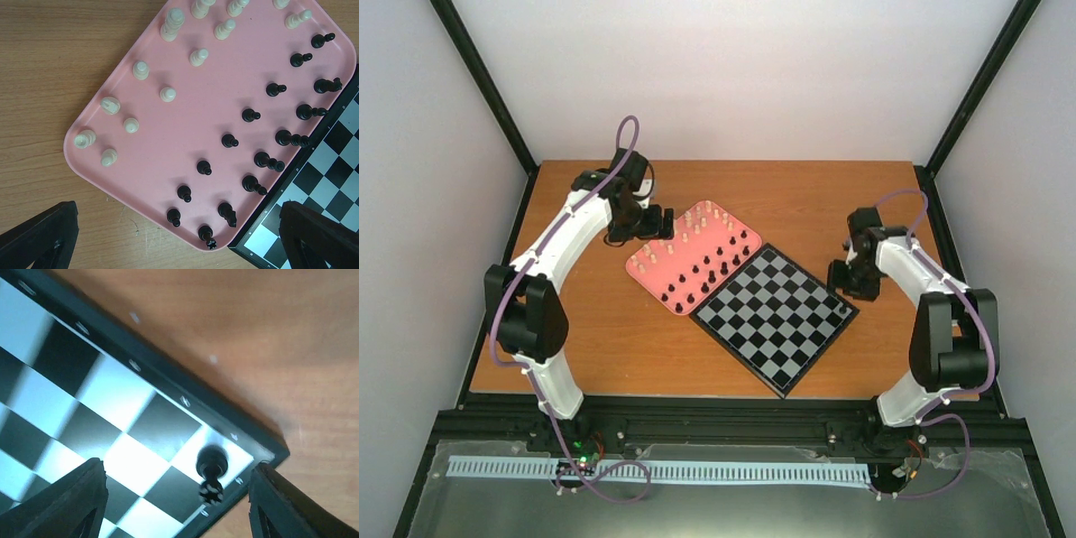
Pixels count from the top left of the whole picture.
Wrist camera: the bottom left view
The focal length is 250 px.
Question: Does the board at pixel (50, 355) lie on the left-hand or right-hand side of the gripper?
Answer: My answer: left.

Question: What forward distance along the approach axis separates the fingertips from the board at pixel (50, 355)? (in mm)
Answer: Roughly 54 mm ahead of the tips.

